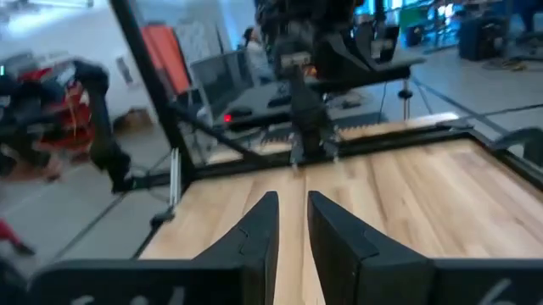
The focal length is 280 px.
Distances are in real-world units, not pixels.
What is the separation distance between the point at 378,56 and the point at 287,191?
34.6 centimetres

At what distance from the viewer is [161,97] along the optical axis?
2.341 ft

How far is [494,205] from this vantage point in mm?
454

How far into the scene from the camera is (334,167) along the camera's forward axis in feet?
2.265

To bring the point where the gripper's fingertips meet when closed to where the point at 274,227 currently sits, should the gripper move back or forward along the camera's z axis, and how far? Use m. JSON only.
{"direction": "back", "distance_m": 0.033}

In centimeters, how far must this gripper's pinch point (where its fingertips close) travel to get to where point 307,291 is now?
33.4

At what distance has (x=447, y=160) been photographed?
602 mm

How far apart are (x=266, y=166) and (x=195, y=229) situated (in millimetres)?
256

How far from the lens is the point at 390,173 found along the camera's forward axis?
0.610 metres

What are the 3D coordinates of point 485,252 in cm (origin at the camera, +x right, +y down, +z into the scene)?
(30.1, 13.8, 38.0)

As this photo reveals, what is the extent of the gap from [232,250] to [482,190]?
0.585 metres

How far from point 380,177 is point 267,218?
1.894ft

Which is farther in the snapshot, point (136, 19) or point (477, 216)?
point (136, 19)

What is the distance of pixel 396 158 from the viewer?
65.6 cm

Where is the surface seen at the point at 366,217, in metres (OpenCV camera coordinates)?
(0.174, 0.116, 0.499)

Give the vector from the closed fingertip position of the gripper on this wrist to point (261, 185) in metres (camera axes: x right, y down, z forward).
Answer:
(-0.032, 0.062, 0.582)

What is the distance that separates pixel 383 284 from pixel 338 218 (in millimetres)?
31

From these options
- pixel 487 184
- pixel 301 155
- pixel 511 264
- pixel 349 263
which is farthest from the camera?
pixel 301 155

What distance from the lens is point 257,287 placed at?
0.142 feet

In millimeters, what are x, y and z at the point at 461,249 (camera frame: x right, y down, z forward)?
(277, 139, 394)

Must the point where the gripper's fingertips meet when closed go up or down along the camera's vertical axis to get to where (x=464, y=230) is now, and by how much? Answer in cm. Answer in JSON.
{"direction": "down", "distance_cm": 10.0}

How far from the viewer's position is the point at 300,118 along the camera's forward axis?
0.685m

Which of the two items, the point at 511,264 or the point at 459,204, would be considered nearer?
the point at 511,264

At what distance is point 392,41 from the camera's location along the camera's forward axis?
40.7cm

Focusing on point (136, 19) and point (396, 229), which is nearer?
point (396, 229)

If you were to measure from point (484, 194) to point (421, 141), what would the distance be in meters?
0.227

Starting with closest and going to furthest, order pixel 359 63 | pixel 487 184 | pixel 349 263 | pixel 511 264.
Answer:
pixel 511 264, pixel 349 263, pixel 359 63, pixel 487 184
